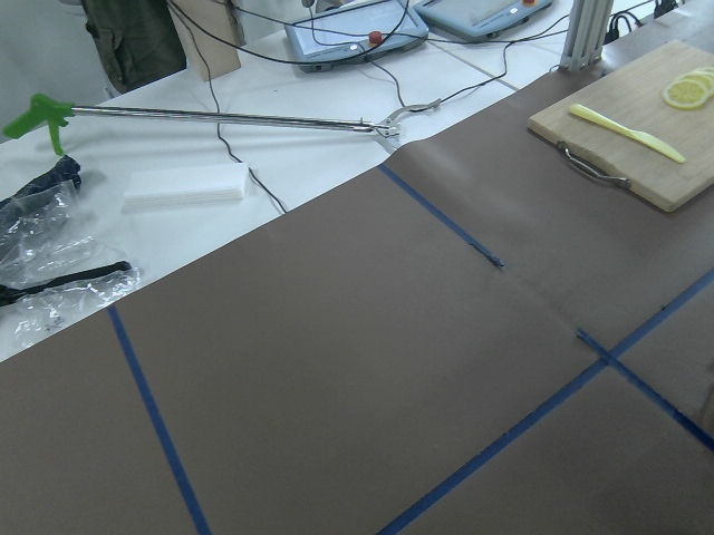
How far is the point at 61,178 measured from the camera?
0.919m

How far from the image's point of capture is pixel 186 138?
3.348 ft

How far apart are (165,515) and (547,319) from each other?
0.420 m

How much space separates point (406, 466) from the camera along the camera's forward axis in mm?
471

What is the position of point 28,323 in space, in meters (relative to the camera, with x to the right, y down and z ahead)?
(-0.456, 0.074, 0.717)

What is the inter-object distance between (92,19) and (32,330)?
3.334ft

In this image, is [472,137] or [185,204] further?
[185,204]

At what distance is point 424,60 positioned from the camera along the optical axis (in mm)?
1112

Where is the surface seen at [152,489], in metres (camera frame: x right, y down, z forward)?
(-0.190, 0.203, 0.479)

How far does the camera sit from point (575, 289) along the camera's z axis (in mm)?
575

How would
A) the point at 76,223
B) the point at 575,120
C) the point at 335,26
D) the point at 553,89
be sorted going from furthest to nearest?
the point at 335,26, the point at 76,223, the point at 553,89, the point at 575,120

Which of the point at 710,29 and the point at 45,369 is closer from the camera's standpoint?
the point at 45,369

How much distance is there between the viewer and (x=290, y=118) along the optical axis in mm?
961

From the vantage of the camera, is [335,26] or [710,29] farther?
[335,26]

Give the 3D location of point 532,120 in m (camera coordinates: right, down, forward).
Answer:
(0.253, -0.216, 0.748)

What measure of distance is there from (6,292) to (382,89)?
75.2 centimetres

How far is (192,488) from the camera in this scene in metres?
0.477

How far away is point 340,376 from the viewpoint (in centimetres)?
53.6

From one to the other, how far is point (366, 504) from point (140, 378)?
0.278 metres

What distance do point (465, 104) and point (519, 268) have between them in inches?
20.00

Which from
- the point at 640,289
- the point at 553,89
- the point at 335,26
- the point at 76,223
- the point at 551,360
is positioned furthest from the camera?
the point at 335,26

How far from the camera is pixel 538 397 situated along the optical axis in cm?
49.9

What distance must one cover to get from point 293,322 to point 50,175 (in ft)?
2.003
